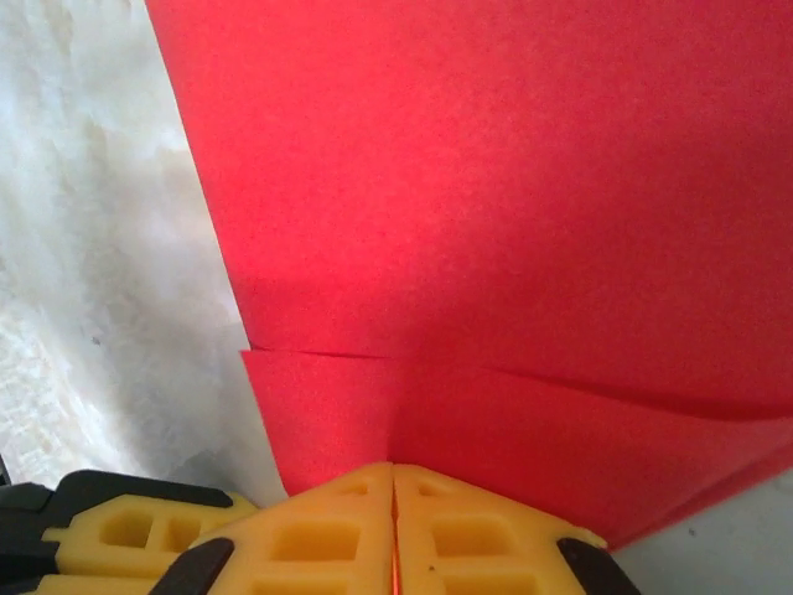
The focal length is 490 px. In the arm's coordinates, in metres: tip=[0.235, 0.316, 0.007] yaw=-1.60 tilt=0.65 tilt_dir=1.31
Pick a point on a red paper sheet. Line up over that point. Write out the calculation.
Red paper sheet: at (535, 189)
Going straight down, the gripper lands at: (400, 486)
Error right in the image ~ 0.023 m
Error up in the image ~ 0.057 m
Image right, in the arm's axes = (cos(yaw), sin(yaw)) = (cos(-1.60), sin(-1.60)) = (-0.029, -1.000)
Image up, in the arm's axes = (-sin(yaw), cos(yaw)) = (1.000, -0.029)
Move = error right * image right + error up * image up = 0.023 * (-0.029, -1.000) + 0.057 * (1.000, -0.029) = (0.056, -0.025) m
Target = tip + move = (0.235, 0.316) + (0.056, -0.025) = (0.291, 0.291) m
Length of the move = sqrt(0.056**2 + (-0.025)**2) = 0.061 m
Already lined up (within 0.02 m)? 0.061 >= 0.02, so no
